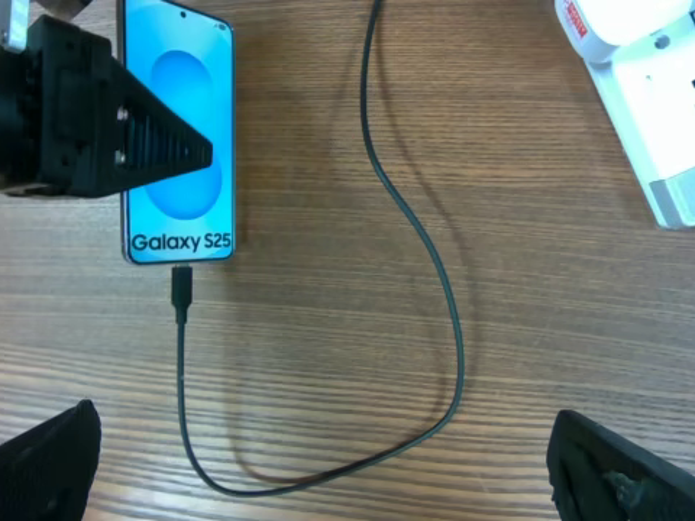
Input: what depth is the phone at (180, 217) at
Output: 26.4 cm
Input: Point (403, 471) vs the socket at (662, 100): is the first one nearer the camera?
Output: nope
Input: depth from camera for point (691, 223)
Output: 25.7 cm
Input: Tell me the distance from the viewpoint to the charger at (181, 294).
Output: 28.8 cm
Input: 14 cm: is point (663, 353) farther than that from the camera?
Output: yep
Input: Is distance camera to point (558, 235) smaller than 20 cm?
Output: nope
